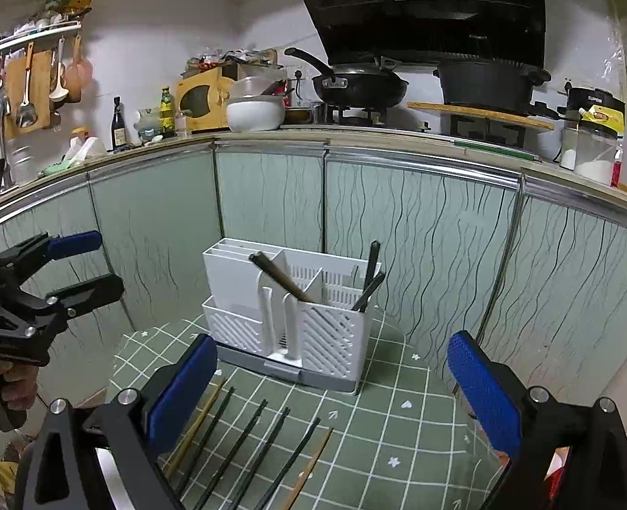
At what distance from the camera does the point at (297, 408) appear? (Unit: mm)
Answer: approximately 360 millimeters
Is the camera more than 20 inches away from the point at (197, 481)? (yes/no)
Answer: no
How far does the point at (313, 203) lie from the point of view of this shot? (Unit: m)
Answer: approximately 0.734 meters
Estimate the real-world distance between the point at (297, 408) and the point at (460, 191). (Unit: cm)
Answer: approximately 48.5 centimeters
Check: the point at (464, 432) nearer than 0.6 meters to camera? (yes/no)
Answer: yes
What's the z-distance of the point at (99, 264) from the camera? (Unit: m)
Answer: approximately 0.660 meters
